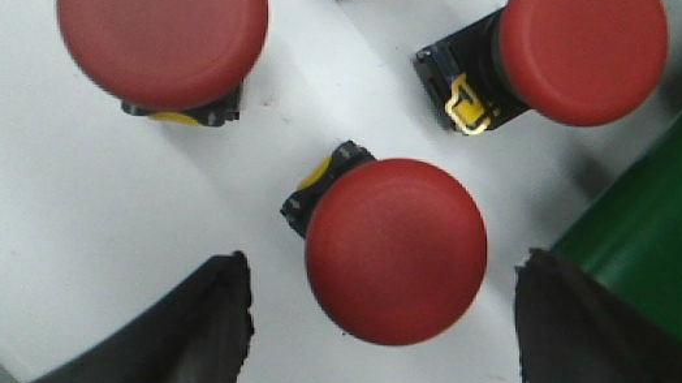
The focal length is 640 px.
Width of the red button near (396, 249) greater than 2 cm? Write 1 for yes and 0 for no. 1
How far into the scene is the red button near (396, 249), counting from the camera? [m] 0.129 m.
